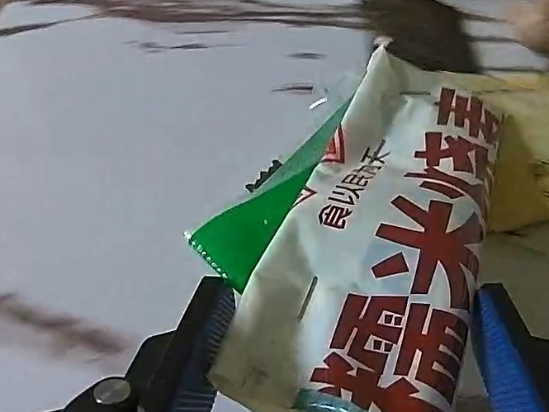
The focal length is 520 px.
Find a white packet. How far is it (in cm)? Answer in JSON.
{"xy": [347, 337], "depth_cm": 10.7}
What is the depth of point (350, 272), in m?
0.120
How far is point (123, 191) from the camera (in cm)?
22.3
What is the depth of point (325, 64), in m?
0.284
